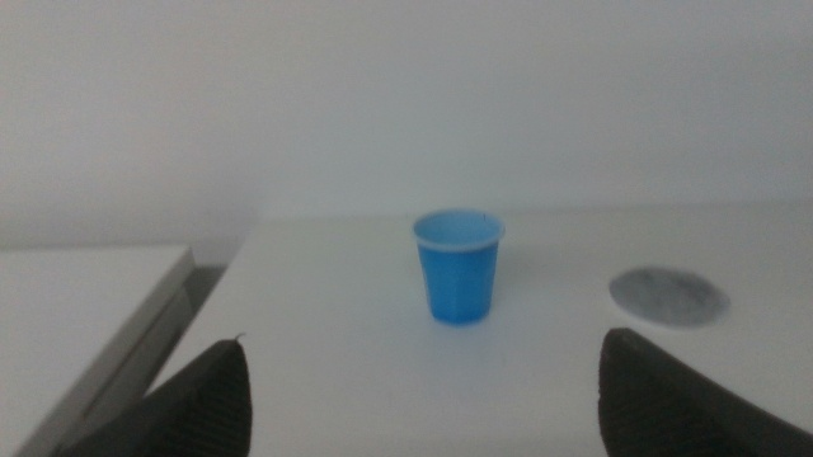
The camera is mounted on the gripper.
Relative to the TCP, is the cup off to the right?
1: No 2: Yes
2: Yes
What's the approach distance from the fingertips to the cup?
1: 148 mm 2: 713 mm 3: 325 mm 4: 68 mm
3: 325 mm
